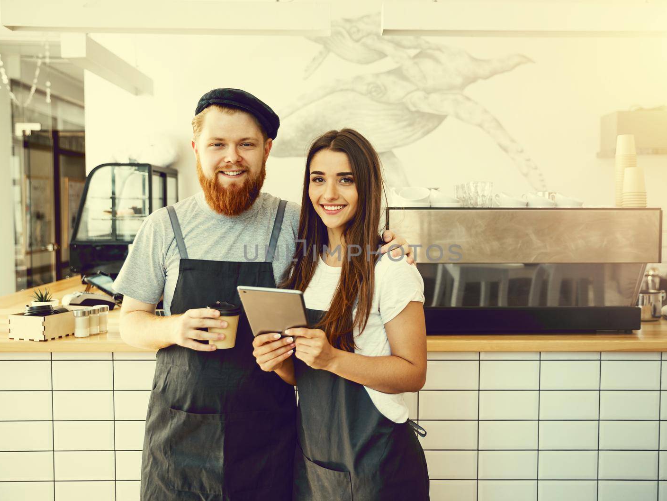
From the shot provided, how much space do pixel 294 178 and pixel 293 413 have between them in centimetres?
253

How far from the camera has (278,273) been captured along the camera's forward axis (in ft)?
5.01

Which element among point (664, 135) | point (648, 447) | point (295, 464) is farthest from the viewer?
point (664, 135)

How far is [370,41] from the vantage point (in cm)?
377

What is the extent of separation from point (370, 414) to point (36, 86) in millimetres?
5652

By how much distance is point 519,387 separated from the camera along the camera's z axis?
2.05m

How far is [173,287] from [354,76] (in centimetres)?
272

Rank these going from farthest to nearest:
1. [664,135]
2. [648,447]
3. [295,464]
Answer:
[664,135]
[648,447]
[295,464]

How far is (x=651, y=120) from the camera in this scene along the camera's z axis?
3470mm

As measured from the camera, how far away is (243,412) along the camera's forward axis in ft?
4.79

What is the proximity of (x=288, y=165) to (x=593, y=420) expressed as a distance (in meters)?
2.59

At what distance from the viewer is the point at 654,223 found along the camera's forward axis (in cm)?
208

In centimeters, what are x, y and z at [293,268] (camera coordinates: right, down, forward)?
(-11, 5, 152)

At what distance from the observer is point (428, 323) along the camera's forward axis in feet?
6.84

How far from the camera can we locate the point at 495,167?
3.79 metres

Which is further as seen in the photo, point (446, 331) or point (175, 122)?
point (175, 122)

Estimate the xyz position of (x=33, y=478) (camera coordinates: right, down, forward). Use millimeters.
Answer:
(-1137, 865, 2049)

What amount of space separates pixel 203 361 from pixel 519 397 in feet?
4.14

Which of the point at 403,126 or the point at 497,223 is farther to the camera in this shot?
the point at 403,126

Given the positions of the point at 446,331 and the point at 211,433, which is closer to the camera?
the point at 211,433

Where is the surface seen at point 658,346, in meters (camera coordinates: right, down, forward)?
(1.24, 0.36, 1.97)

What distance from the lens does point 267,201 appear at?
1623mm

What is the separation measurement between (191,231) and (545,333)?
1.45 metres
